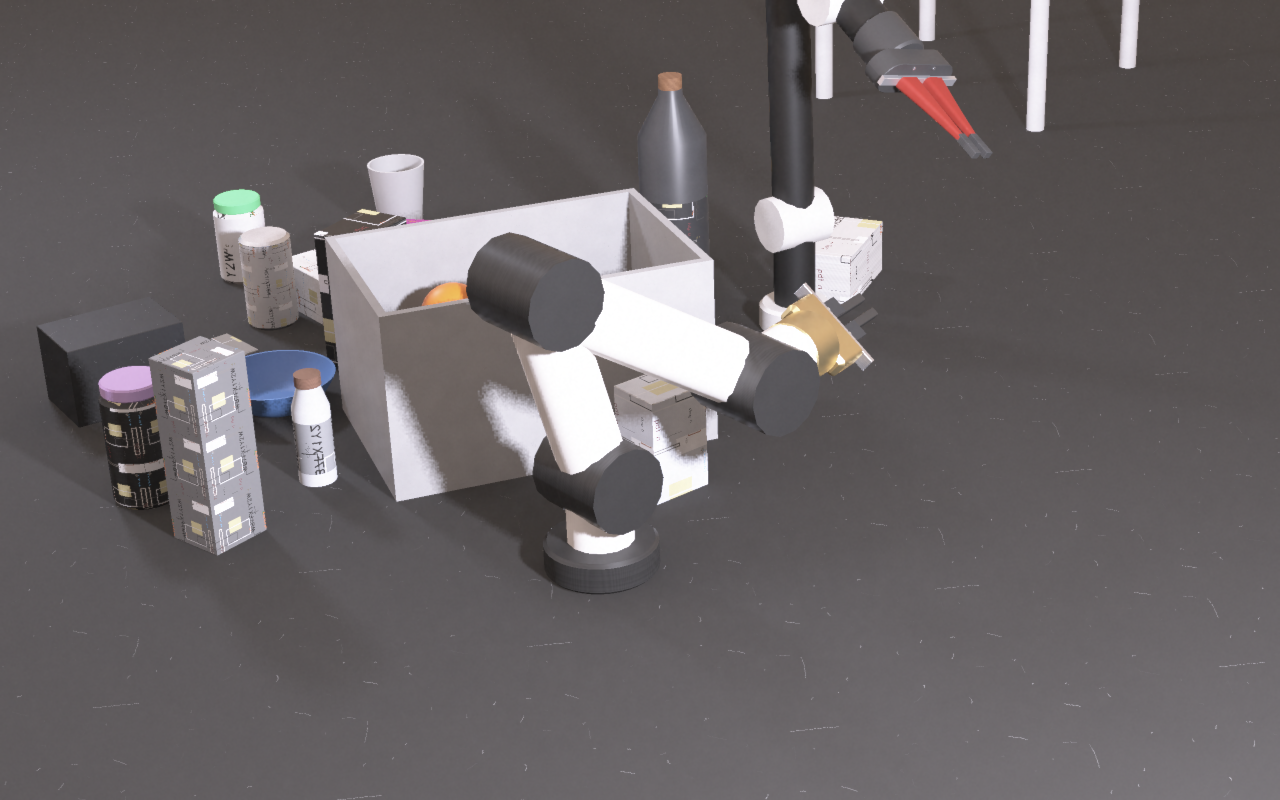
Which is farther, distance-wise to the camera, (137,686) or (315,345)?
(315,345)

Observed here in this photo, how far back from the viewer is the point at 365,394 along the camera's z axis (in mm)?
2488

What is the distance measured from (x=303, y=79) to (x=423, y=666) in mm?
1996

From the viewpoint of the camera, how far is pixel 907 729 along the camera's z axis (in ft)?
6.523

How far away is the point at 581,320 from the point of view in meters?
2.086

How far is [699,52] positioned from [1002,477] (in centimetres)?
170.9

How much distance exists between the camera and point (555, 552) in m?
2.237

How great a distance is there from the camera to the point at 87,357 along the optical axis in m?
2.604

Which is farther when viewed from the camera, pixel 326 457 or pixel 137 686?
pixel 326 457

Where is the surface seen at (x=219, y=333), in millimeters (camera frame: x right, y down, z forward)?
(-547, -86, 2873)

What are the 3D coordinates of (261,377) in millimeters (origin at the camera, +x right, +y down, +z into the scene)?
(-463, -27, 2701)

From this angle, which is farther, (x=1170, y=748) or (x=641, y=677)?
(x=641, y=677)

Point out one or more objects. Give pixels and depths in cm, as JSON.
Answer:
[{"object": "bottle", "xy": [312, 430], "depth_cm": 243.7}, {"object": "jar", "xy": [232, 225], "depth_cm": 298.3}]

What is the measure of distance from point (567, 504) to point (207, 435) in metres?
0.384

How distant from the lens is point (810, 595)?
86.99 inches

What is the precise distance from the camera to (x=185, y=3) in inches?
173.24

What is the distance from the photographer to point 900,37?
2.439 meters

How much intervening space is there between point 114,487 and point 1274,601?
1.232 m
